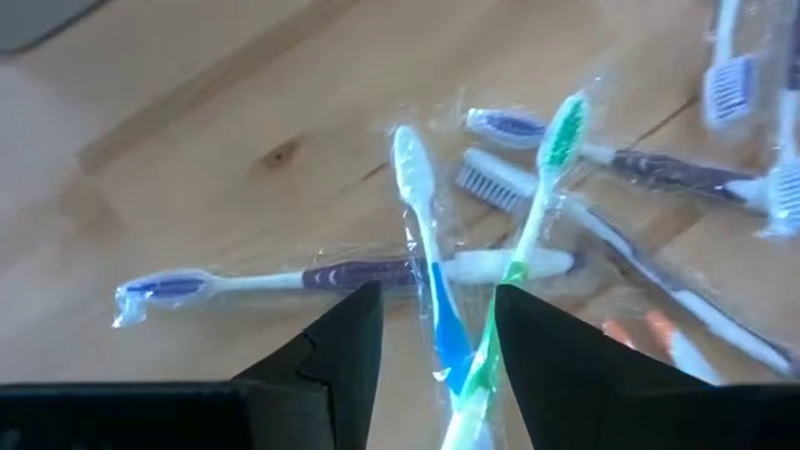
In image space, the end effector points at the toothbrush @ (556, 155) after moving up.
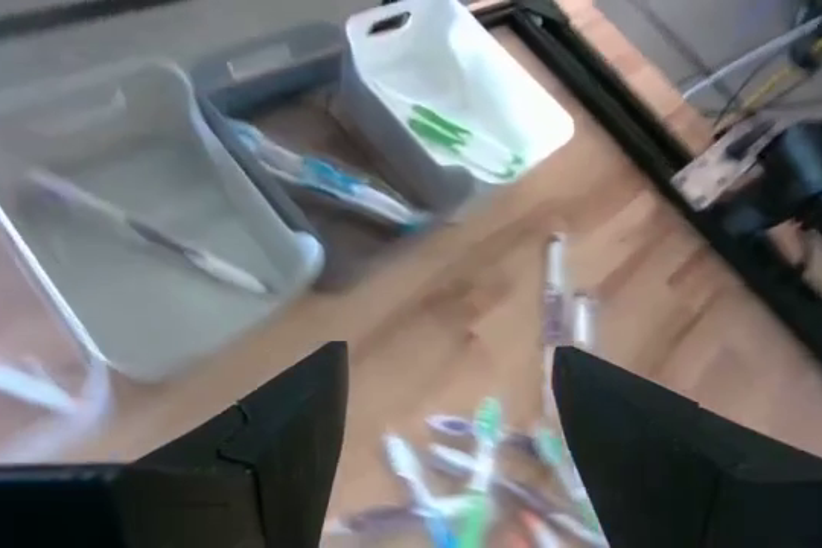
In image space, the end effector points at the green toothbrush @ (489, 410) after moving down.
